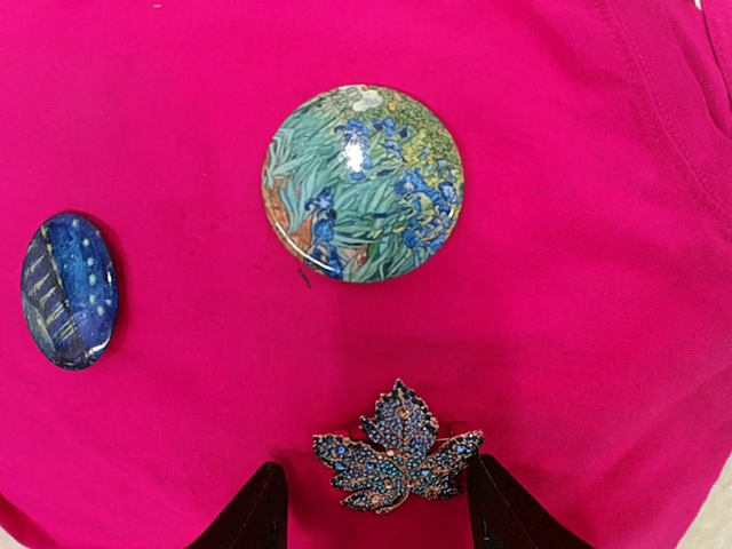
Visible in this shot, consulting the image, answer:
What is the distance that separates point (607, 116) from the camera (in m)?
0.09

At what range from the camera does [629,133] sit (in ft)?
0.28

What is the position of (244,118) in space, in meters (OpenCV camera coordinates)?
(-0.031, -0.039, 0.089)

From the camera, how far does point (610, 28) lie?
80mm

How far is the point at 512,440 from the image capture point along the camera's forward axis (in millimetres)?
95

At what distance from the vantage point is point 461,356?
0.307ft

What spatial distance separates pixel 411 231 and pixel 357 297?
20 millimetres

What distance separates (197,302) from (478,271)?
0.07m

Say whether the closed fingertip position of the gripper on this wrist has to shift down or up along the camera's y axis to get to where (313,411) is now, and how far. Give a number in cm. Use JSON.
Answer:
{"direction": "up", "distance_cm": 1.8}

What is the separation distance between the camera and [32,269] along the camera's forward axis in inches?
3.46

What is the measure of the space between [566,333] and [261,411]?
8.2 cm

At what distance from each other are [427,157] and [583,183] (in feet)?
0.14

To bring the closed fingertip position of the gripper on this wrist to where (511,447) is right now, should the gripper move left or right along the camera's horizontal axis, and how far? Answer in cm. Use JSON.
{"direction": "right", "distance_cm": 3.8}

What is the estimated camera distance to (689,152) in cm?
8.4

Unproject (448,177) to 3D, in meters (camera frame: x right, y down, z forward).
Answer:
(0.018, -0.022, 0.085)

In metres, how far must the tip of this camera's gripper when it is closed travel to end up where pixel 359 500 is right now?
0.009

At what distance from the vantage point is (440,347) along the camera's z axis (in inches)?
3.67

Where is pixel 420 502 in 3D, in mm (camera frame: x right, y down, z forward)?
(15, 65, 98)

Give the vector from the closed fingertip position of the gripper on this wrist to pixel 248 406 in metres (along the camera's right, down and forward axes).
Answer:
(-0.033, -0.018, 0.002)

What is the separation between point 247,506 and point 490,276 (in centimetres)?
7.6

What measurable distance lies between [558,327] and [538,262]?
0.059 feet

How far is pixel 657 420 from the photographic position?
9.3 centimetres
